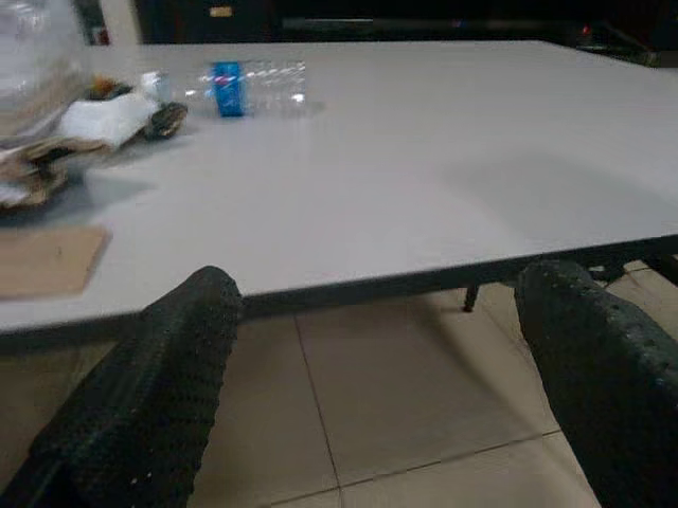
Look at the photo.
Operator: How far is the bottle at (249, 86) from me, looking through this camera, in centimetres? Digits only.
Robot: 40.3
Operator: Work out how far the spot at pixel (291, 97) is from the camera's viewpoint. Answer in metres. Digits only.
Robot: 0.419
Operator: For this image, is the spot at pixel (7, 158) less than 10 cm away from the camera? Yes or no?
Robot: No.
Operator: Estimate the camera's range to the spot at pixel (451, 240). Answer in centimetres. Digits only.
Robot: 24.9
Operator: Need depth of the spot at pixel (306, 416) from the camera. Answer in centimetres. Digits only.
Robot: 93.3
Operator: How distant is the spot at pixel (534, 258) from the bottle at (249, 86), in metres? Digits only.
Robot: 0.300
